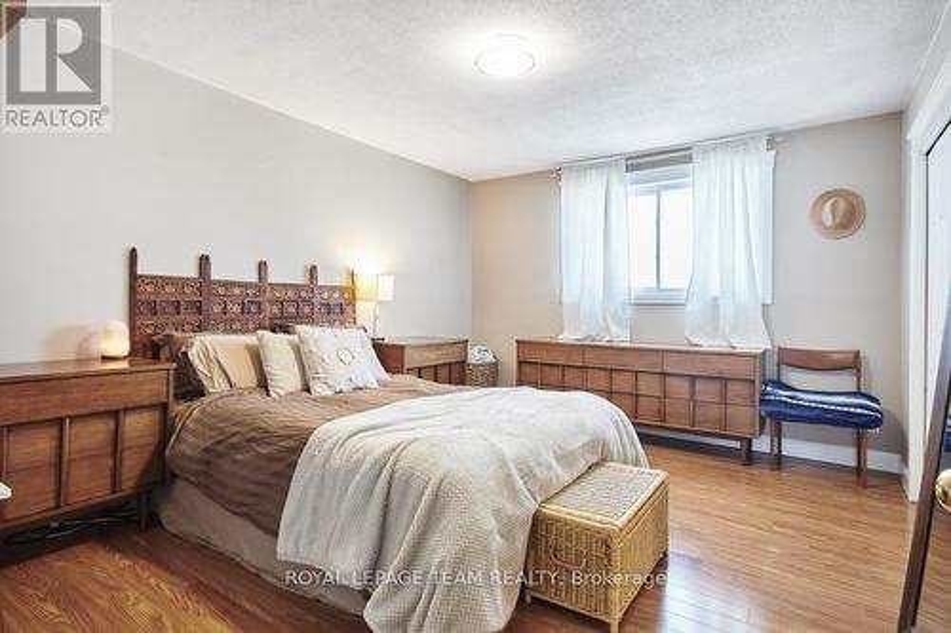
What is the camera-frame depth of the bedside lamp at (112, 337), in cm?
260.9
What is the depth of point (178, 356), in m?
2.81
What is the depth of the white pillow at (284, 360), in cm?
285.9
